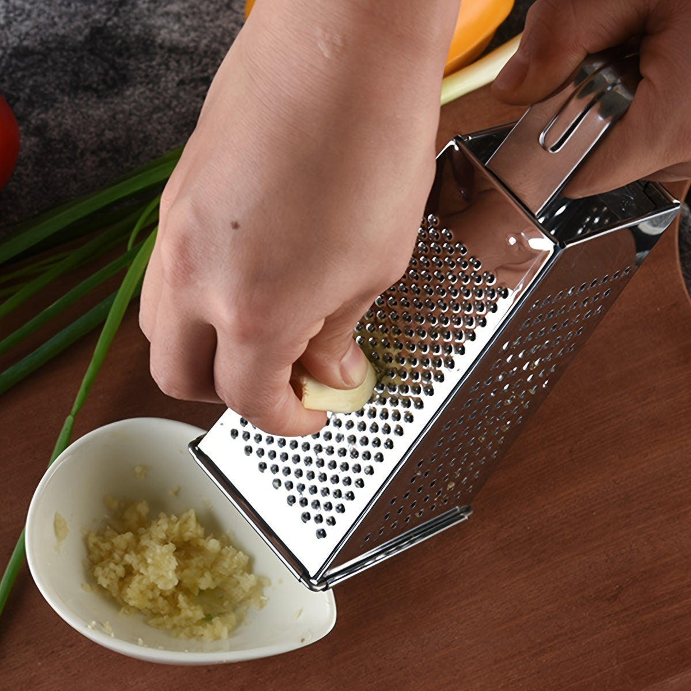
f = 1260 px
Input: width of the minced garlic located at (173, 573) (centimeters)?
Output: approx. 4.3 centimeters
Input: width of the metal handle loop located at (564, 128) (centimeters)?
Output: approx. 2.1 centimeters
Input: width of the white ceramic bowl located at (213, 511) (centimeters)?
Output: approx. 11.1 centimeters
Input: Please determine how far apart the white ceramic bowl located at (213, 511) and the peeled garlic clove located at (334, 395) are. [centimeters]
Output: approx. 11.1 centimeters
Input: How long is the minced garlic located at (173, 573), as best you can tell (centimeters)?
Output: approx. 6.7 centimeters
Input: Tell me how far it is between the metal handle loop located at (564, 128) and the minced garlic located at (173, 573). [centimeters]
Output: approx. 20.5 centimeters
